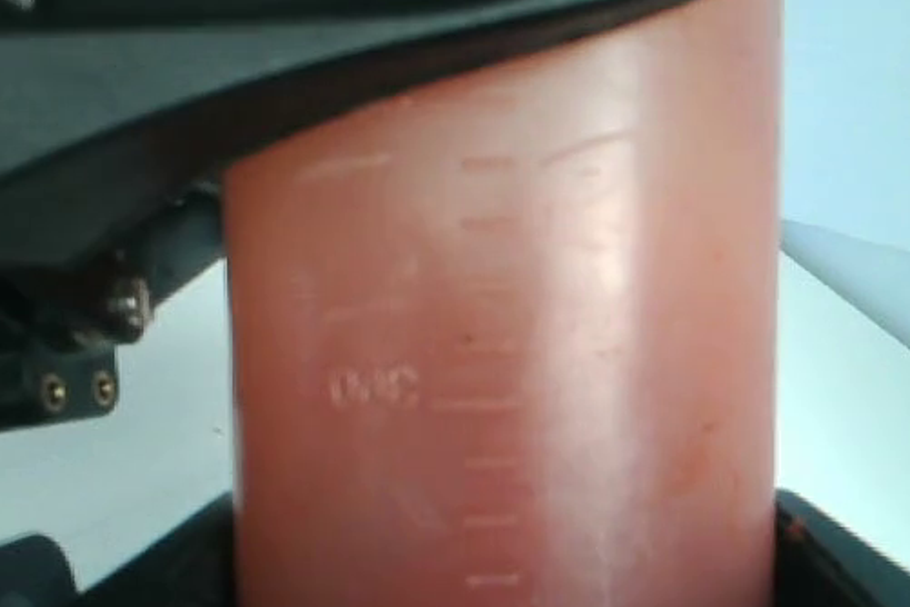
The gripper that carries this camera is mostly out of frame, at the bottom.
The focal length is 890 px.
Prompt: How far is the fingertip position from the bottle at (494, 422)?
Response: It's 4.6 centimeters.

